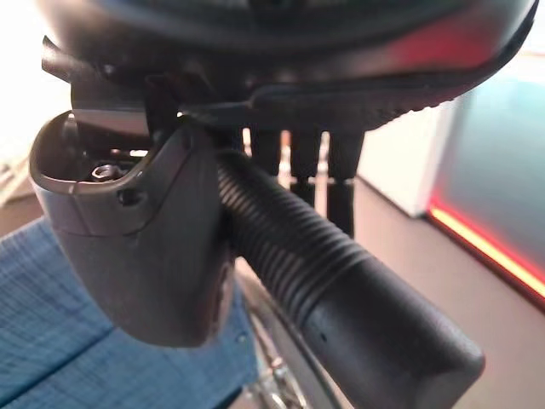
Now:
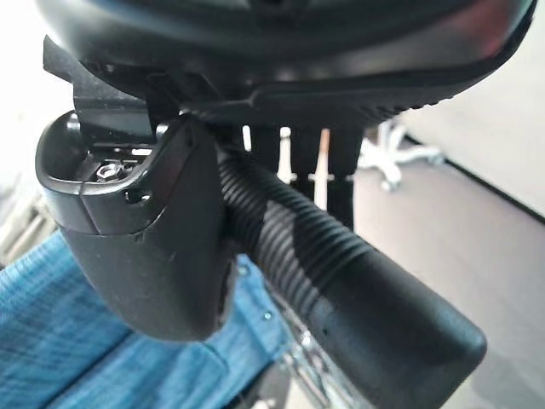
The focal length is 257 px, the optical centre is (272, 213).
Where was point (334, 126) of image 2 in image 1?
on the gripper
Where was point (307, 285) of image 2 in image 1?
moved
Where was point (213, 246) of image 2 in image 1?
on the gripper
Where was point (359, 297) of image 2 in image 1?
on the gripper
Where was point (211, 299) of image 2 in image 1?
on the gripper
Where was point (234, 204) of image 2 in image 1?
moved
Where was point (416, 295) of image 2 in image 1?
on the gripper
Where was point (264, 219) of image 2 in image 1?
moved
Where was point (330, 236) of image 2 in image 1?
on the gripper
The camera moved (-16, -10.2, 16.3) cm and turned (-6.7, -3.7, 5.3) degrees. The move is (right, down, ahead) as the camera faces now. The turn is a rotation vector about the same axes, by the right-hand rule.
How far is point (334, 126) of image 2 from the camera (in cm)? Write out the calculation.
In image 1: it moves with the camera, so can't triangulate
Estimated depth ≈ 7.9 cm
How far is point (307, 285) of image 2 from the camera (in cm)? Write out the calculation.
In image 1: it moved, so can't triangulate
Estimated depth ≈ 6.7 cm
